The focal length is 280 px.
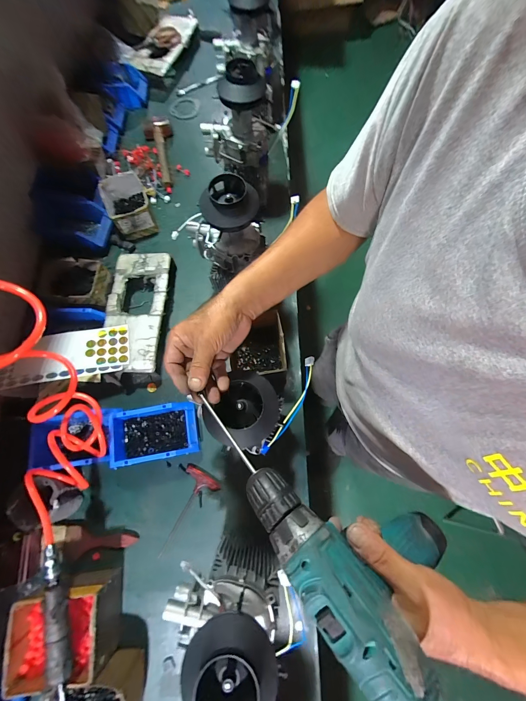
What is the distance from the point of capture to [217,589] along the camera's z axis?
40.9 cm

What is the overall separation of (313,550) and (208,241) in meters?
0.558

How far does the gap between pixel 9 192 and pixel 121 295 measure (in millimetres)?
432

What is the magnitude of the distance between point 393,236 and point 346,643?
0.300m

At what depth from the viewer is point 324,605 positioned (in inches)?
8.13

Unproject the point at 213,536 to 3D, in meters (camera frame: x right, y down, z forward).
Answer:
(-0.107, 0.402, 0.610)

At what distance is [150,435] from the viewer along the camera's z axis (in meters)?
0.672

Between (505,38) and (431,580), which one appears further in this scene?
(431,580)

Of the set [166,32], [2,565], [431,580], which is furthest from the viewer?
[166,32]

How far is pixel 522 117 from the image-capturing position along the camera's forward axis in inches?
5.72

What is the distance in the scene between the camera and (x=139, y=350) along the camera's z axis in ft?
2.289

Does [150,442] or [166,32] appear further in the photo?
[166,32]

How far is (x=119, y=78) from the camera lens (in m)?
1.022

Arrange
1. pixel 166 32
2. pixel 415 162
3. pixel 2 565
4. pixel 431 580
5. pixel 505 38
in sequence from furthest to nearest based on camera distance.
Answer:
pixel 166 32 > pixel 2 565 > pixel 431 580 > pixel 415 162 > pixel 505 38

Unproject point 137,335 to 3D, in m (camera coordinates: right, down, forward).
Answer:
(-0.316, -0.038, 0.711)

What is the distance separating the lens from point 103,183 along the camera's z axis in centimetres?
82.1

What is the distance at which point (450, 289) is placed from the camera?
0.607ft

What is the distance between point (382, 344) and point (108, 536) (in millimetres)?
712

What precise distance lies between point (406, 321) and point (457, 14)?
0.584ft

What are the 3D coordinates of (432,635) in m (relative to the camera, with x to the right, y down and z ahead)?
(0.134, 0.225, 0.223)

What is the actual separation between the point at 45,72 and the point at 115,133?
0.261 meters

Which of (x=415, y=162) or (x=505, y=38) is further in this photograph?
(x=415, y=162)

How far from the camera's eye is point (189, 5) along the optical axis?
1315mm
